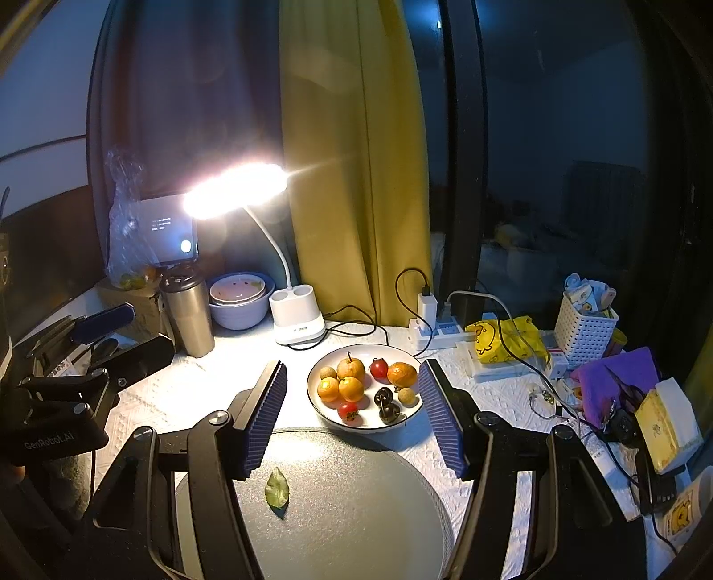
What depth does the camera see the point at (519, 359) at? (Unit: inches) 14.0 inches.
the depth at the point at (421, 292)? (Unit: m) 0.498 meters.
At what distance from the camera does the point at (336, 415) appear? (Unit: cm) 34.8 centimeters.
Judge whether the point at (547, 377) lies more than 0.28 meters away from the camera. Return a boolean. True
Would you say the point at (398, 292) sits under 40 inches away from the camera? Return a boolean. True
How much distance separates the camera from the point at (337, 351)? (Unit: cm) 44.1 centimeters.
